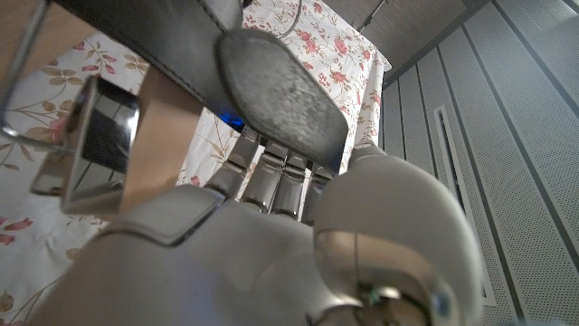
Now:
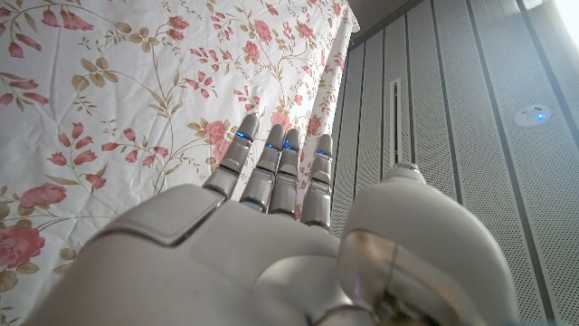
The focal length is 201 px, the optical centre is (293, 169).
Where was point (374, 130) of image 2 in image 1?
[424, 161]
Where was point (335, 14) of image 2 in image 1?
[365, 58]
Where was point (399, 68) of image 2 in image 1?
[441, 95]
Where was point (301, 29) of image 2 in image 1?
[335, 76]
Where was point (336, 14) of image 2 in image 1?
[367, 59]
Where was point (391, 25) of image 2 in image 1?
[423, 59]
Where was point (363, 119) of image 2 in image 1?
[408, 152]
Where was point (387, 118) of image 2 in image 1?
[437, 146]
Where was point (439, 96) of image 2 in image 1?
[497, 115]
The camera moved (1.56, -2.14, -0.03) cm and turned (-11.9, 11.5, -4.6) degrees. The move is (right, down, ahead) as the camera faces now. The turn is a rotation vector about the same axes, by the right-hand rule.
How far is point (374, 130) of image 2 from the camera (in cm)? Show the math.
Same point in image 1: (424, 161)
Lens distortion: small
With the camera's turn undone = (424, 161) rotated by (11.9, -11.5, 4.6) degrees = (377, 129)
Shift in x = 377 - 374 = 3 px, too small to triangulate
Depth by eye ≈ 148.4 cm
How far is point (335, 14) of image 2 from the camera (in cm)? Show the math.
Same point in image 1: (365, 58)
Lens distortion: small, but non-square pixels can throw off triangulation
Depth by eye ≈ 94.0 cm
